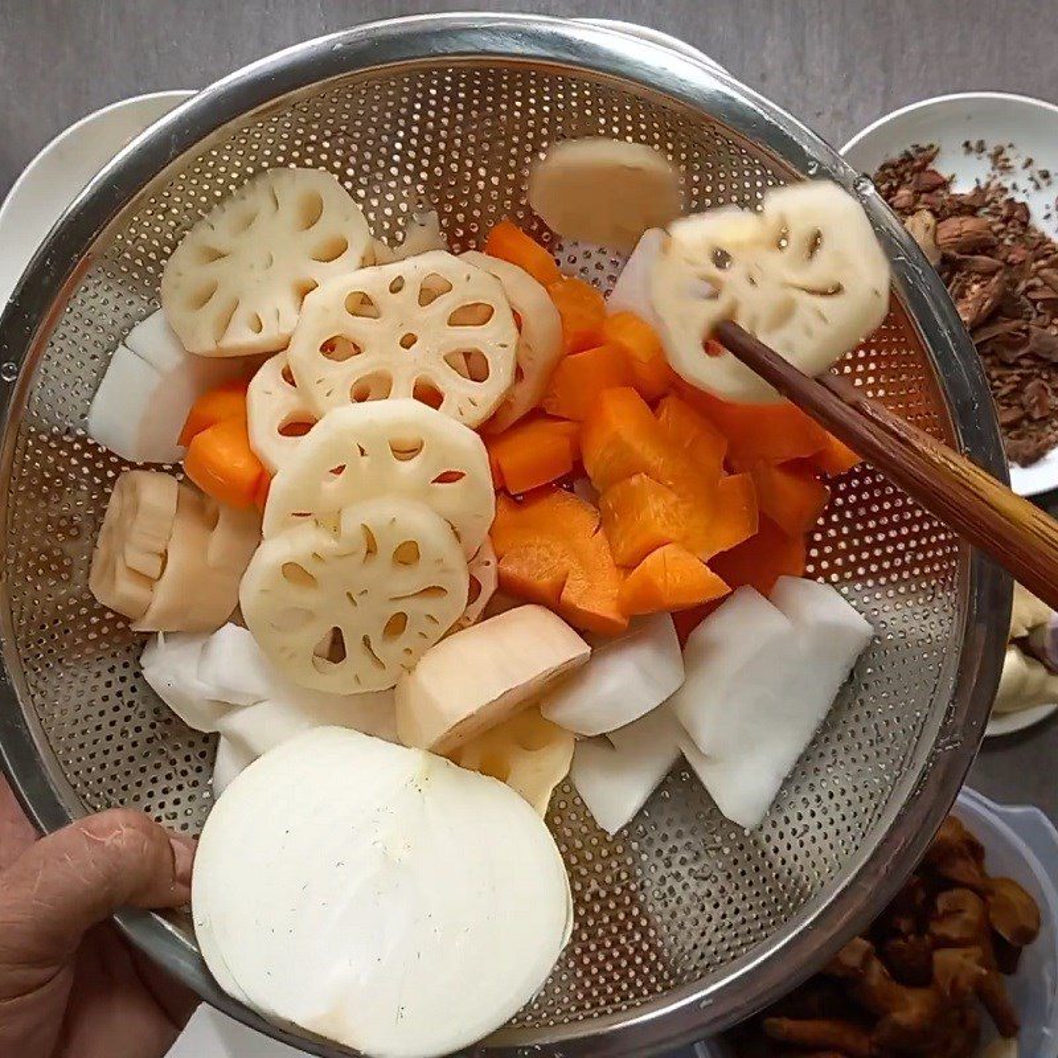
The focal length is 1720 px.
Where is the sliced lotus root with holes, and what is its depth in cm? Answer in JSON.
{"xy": [770, 284], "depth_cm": 40.6}
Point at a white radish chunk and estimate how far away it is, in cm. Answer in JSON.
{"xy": [773, 698], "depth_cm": 45.2}
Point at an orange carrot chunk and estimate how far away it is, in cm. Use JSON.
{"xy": [558, 558], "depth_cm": 45.3}
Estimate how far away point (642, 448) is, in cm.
43.7
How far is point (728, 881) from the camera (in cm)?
46.7
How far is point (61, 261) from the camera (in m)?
0.44
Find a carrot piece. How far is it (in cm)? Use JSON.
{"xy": [758, 429], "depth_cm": 44.6}
